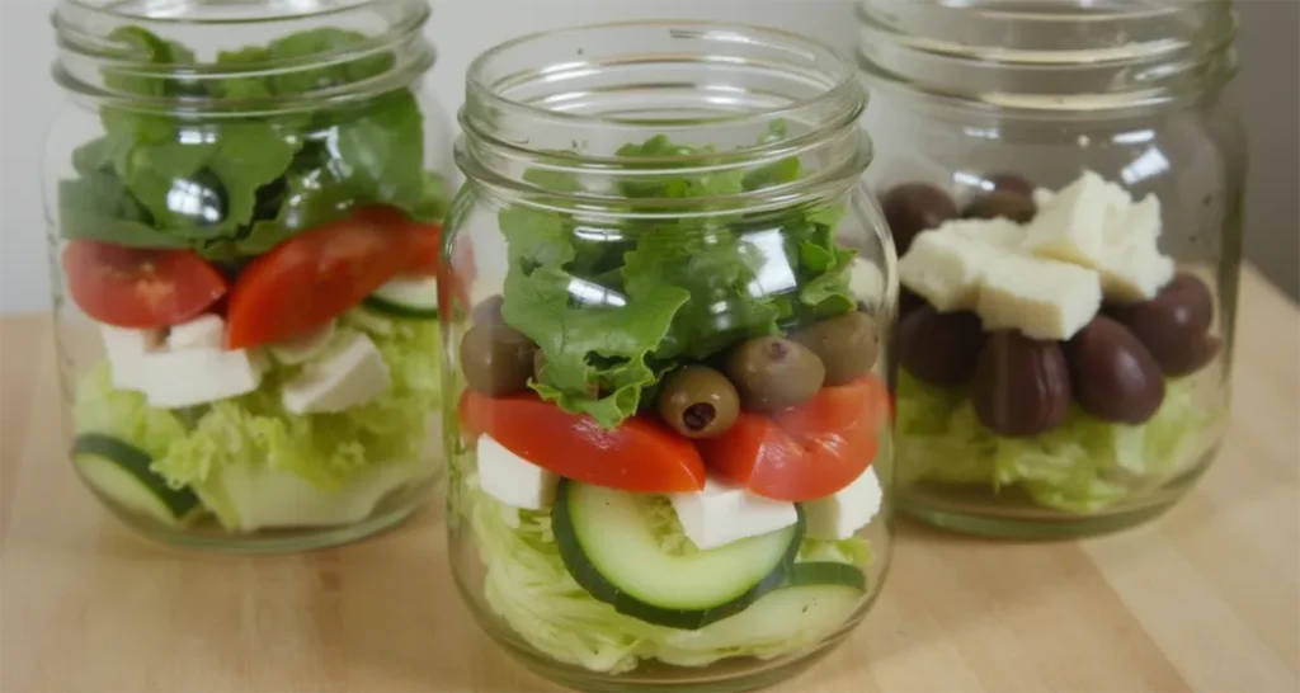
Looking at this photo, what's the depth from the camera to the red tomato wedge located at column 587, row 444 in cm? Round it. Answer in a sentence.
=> The estimated depth of the red tomato wedge located at column 587, row 444 from the camera is 43 cm.
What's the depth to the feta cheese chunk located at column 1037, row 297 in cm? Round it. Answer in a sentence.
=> Relative to the camera, the feta cheese chunk located at column 1037, row 297 sits at a depth of 50 cm.
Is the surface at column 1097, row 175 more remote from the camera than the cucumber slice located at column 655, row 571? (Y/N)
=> Y
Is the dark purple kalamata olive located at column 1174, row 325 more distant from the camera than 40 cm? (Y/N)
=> Y
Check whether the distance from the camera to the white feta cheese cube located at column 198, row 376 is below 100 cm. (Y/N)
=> Y
